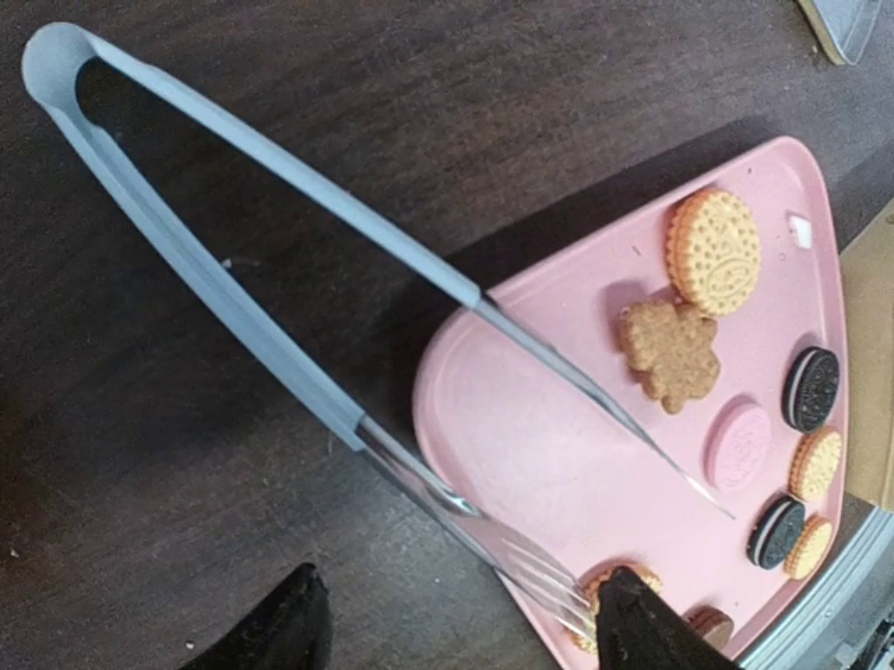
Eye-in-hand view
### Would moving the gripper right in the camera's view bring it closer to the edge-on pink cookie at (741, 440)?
yes

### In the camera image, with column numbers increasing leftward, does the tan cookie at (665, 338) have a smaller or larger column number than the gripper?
smaller

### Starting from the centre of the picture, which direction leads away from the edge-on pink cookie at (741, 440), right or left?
left

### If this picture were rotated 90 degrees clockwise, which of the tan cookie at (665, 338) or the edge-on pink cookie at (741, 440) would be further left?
the edge-on pink cookie

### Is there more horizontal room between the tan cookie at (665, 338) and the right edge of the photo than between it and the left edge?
no

